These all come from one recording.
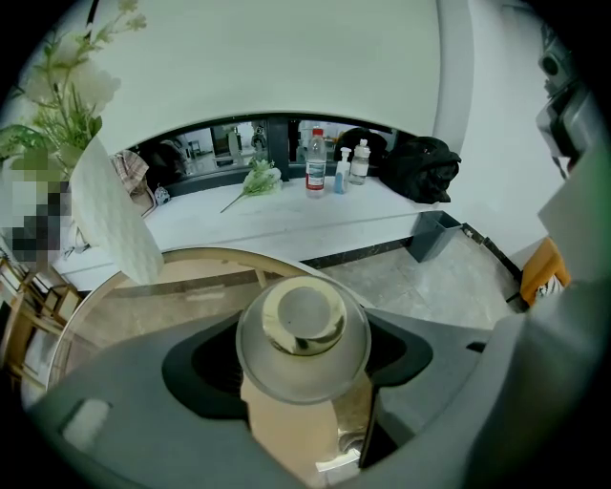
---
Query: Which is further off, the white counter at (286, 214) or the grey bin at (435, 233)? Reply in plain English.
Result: The grey bin is further.
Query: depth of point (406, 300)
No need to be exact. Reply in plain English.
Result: About 62 cm.
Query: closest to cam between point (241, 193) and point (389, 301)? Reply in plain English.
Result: Looks like point (241, 193).
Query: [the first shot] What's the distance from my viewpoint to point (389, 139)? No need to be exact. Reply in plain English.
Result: 68 cm or so.
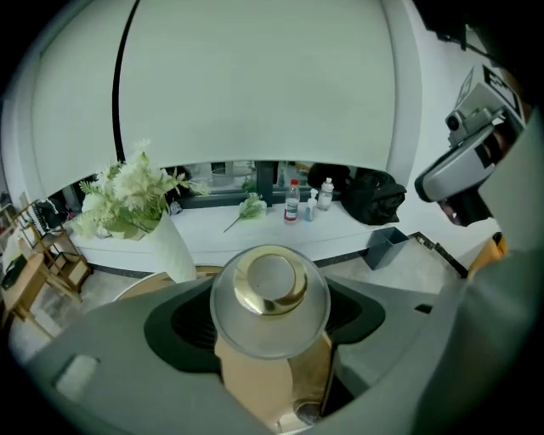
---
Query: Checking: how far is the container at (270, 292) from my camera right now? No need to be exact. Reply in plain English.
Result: Depth: 8 cm.
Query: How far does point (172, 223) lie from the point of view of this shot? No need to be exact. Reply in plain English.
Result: Close to 23 cm.
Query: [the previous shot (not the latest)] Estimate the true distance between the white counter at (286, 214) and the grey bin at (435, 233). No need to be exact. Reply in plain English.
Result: Around 82 cm, point to point.
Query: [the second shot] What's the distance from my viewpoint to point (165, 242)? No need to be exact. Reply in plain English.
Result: About 21 cm from the camera.
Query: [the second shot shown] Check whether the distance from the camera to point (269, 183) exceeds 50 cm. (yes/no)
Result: yes
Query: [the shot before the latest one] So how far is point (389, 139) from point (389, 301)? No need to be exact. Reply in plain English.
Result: It's about 92 cm.
